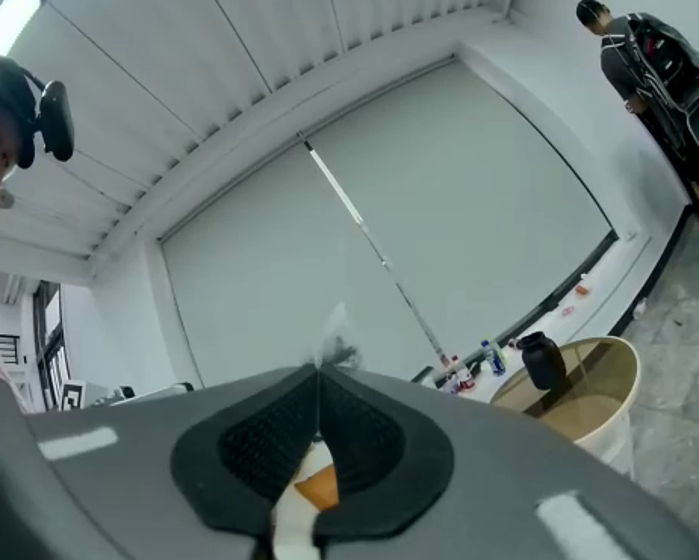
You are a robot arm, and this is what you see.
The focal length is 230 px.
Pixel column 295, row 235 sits 1.63 meters from the camera.
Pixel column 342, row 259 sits 1.56 meters from the camera.
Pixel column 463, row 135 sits 1.53 meters from the camera.
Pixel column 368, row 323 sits 1.49 meters from the camera.
